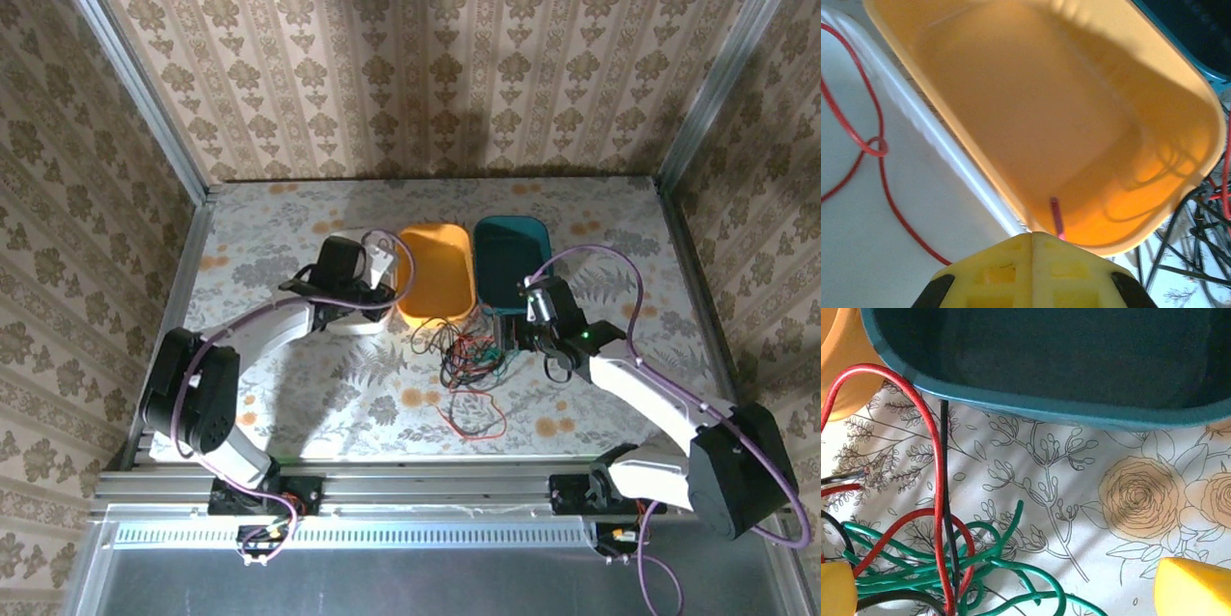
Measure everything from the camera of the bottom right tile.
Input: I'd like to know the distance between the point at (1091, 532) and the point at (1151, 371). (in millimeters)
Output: 84 mm
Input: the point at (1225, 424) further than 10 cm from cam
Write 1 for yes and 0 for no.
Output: 1
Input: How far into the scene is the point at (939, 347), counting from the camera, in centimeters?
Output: 19.3 cm
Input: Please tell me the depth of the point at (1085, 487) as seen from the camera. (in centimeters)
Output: 18.7 cm
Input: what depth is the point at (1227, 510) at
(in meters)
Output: 0.180 m
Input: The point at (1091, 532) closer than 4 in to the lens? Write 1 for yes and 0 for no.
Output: 0
